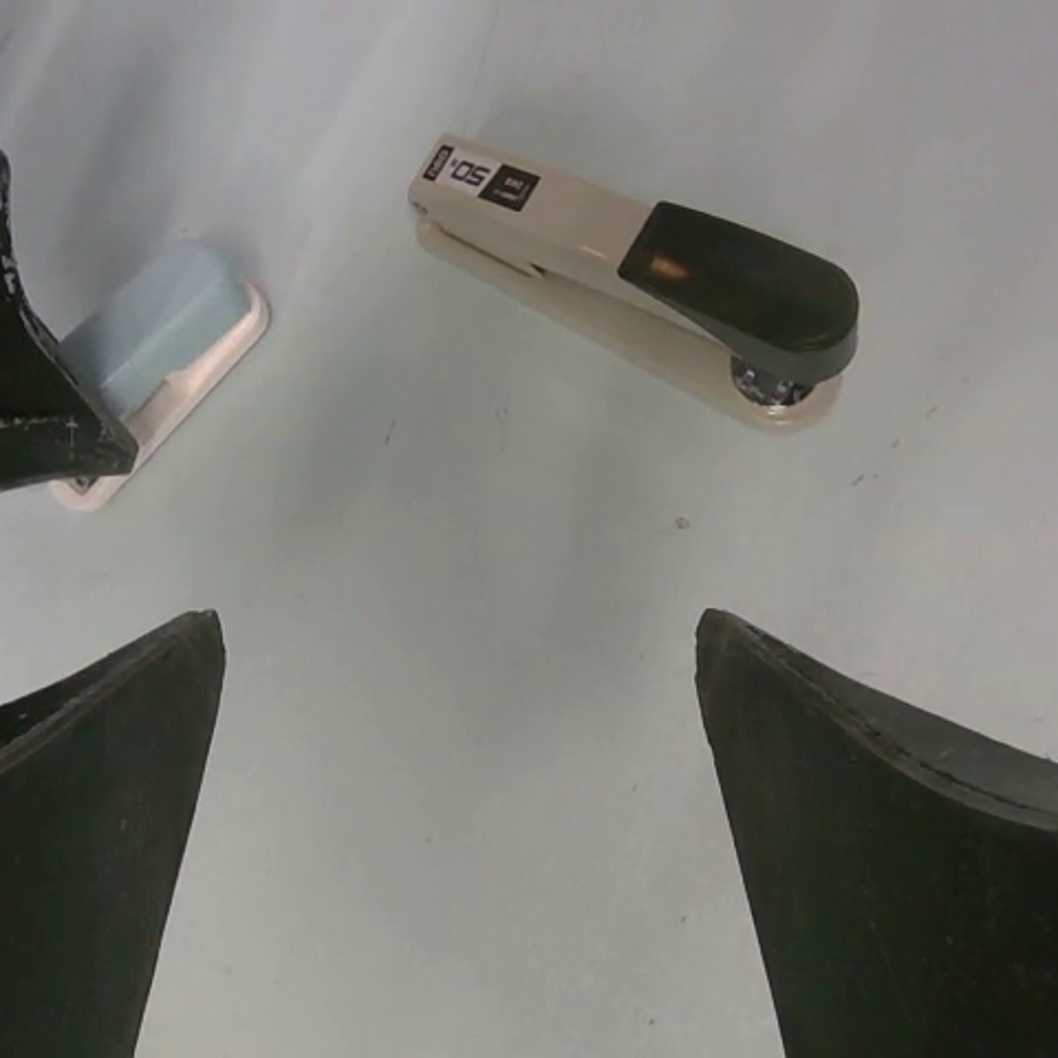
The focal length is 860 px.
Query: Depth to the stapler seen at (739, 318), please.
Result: 22.9 centimetres
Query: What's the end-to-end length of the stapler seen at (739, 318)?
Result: 14.4 centimetres
